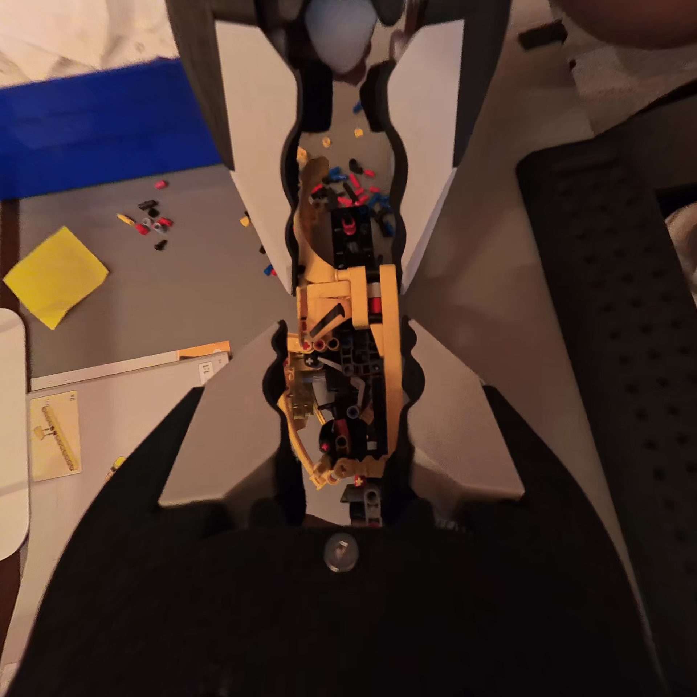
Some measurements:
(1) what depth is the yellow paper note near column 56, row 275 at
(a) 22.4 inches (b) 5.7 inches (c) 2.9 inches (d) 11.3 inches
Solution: d
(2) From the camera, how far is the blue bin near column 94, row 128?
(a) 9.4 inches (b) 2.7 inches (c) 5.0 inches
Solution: a
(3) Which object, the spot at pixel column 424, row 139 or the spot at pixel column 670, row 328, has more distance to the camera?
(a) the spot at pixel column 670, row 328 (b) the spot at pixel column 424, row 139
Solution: a
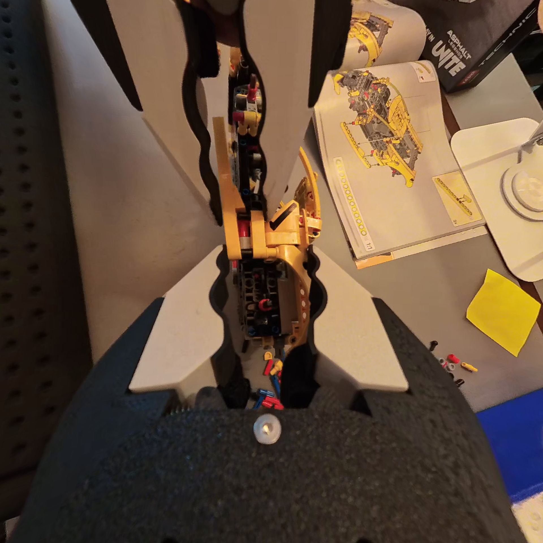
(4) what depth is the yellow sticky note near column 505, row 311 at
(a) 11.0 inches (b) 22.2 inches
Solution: a
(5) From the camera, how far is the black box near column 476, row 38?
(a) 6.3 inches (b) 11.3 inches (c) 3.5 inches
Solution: b
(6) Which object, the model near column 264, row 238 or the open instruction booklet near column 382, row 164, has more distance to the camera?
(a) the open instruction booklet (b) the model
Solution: a
